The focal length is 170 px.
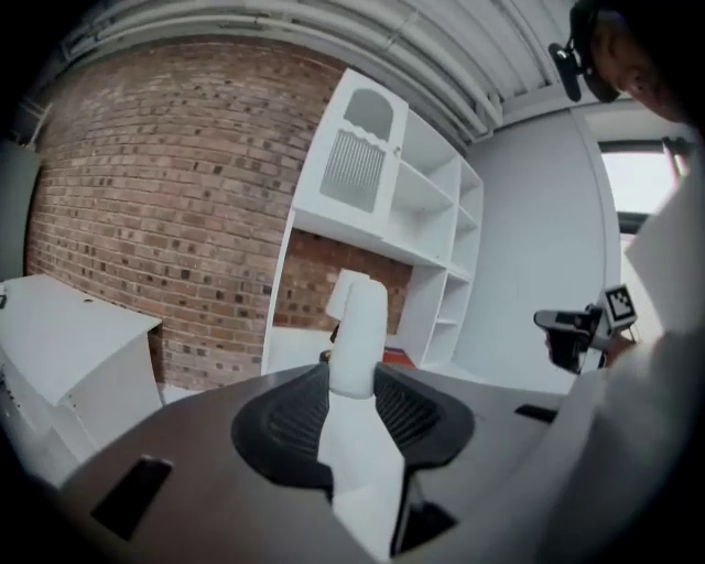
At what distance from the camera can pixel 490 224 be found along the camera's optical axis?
105.3cm

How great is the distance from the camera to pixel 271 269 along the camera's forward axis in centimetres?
70.4

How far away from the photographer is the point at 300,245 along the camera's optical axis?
2.422 feet

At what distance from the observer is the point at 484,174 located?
110.5 centimetres

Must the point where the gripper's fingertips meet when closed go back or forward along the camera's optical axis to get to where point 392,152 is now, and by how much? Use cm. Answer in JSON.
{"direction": "forward", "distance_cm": 39.3}

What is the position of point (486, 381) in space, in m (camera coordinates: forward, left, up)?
(0.687, -0.743, -0.558)

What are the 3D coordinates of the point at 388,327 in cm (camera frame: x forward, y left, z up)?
(102.4, -23.1, -29.8)

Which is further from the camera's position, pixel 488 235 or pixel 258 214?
pixel 488 235

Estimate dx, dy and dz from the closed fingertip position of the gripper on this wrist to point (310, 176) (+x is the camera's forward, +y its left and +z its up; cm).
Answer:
(30.1, 12.5, 34.4)

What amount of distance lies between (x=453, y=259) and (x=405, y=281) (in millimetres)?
350

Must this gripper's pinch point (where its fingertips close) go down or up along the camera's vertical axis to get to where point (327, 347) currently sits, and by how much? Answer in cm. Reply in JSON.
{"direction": "down", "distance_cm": 27.1}

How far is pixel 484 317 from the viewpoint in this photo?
823mm

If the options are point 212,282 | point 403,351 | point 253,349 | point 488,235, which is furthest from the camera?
point 488,235

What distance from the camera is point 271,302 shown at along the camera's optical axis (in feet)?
1.413

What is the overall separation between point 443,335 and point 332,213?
960 mm

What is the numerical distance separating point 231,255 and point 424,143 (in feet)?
3.634

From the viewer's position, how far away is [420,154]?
31.11 inches

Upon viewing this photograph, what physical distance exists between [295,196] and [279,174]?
40.2 cm

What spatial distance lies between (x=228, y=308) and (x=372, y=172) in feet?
2.641

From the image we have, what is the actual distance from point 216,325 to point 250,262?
1.101 ft

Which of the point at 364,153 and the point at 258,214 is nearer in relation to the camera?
the point at 364,153

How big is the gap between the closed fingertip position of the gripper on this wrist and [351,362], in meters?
0.009

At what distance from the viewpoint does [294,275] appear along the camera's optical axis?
2.458 feet

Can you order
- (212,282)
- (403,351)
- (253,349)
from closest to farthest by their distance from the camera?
1. (212,282)
2. (253,349)
3. (403,351)

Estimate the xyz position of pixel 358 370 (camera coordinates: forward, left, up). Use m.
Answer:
(0.109, -0.005, -0.063)

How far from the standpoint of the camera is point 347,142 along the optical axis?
0.440 m

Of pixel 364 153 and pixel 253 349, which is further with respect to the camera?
pixel 253 349
